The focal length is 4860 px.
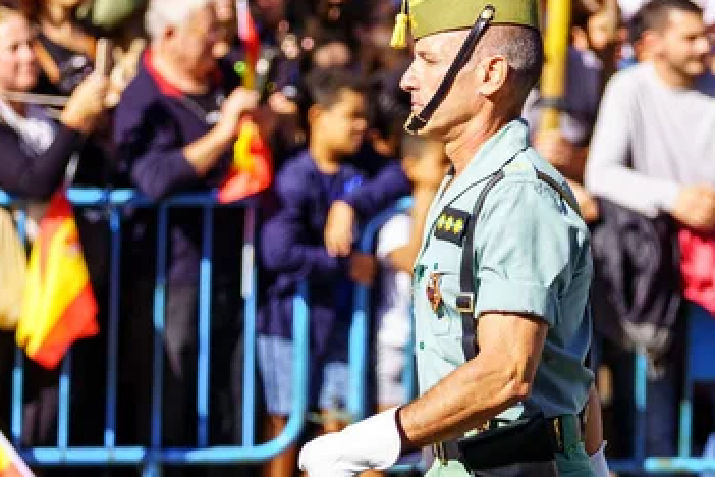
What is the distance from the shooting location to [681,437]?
16890 mm

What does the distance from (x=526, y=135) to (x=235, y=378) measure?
7.26 m

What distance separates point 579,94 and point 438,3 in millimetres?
8322

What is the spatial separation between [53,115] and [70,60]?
0.93 m

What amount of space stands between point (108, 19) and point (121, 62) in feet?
1.06

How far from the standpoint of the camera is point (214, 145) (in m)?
16.1

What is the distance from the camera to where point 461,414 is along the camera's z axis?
8.87m

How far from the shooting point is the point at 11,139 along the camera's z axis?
16.0 metres

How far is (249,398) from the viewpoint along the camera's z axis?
1662 centimetres

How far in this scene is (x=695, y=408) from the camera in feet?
57.3

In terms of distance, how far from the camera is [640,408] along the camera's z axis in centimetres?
1681

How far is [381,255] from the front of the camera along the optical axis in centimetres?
1650

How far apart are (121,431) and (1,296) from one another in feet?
3.01

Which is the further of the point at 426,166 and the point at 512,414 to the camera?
the point at 426,166

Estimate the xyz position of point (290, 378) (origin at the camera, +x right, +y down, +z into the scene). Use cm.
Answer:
(-23, 48, 1669)

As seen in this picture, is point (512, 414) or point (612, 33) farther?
point (612, 33)

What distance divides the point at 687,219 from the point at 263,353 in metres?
1.56

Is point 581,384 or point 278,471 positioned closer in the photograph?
point 581,384

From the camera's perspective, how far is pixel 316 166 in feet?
54.7

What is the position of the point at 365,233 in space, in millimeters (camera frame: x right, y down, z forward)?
(28, -17, 16548)

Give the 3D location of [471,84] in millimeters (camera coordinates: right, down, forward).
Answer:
(222, -300, 9459)
